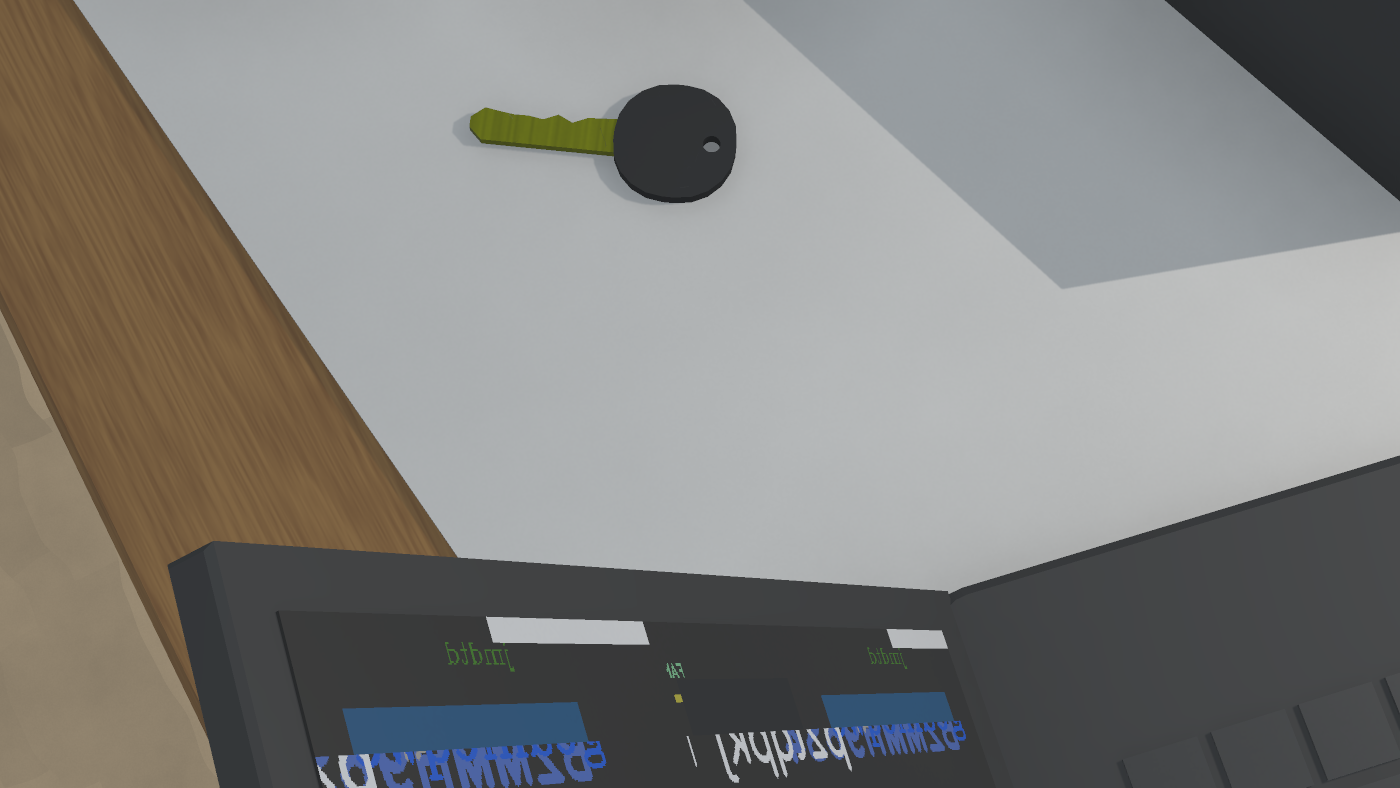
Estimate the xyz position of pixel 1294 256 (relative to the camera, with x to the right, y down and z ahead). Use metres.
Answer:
(0.133, -0.031, 0.477)

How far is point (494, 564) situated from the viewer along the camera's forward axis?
1.010 ft

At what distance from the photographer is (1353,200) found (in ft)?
1.58

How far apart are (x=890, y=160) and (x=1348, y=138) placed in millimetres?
102

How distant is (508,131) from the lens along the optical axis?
1.583 ft

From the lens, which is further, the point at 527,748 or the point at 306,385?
the point at 306,385

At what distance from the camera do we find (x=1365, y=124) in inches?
18.50

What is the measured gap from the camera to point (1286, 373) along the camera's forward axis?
0.47 metres

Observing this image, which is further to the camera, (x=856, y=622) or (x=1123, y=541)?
(x=1123, y=541)

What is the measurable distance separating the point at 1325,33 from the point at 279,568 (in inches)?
11.15

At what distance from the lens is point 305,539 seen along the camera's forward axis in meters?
0.46

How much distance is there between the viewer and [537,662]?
30.6 centimetres

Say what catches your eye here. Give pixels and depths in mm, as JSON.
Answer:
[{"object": "key", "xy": [637, 140], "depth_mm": 481}]

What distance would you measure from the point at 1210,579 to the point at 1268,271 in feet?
0.25

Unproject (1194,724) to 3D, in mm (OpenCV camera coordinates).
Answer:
(100, 67, 433)

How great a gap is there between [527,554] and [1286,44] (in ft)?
0.66

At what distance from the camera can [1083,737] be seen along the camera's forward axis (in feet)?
1.42

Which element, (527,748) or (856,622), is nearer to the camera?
(527,748)
